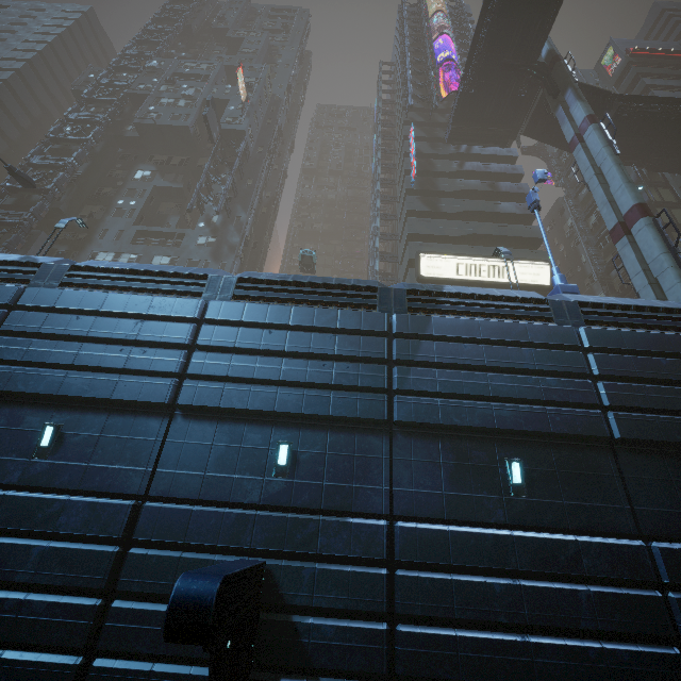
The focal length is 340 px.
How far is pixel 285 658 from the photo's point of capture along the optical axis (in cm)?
675

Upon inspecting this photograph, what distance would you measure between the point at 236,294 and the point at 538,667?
12.1m

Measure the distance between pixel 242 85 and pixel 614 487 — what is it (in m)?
49.8

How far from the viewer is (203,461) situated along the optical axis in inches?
345

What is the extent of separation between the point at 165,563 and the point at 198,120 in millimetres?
44255

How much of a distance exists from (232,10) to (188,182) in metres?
41.6

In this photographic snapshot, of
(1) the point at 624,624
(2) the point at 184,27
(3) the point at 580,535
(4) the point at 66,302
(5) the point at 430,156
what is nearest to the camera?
(1) the point at 624,624

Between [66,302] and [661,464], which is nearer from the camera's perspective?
[661,464]

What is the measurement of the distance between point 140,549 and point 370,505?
531 centimetres

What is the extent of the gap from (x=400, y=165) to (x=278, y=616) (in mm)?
40203

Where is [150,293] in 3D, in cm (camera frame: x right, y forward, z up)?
(-667, 1195, 166)

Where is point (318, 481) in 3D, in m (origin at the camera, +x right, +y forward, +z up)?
(-0.55, 8.59, -3.56)

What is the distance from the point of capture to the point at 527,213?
1224 inches

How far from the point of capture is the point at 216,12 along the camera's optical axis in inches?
2343

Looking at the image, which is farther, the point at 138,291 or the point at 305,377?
the point at 138,291

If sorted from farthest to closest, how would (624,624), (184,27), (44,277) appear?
(184,27) → (44,277) → (624,624)

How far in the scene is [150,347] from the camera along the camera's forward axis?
10367 millimetres

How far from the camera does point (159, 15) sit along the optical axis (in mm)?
51938

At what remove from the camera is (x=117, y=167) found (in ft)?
121

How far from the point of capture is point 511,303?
39.0 ft

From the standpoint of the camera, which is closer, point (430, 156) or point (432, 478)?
point (432, 478)

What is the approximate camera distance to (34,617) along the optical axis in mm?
6957

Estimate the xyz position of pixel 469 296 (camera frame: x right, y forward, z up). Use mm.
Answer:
(4601, 12117, 1571)
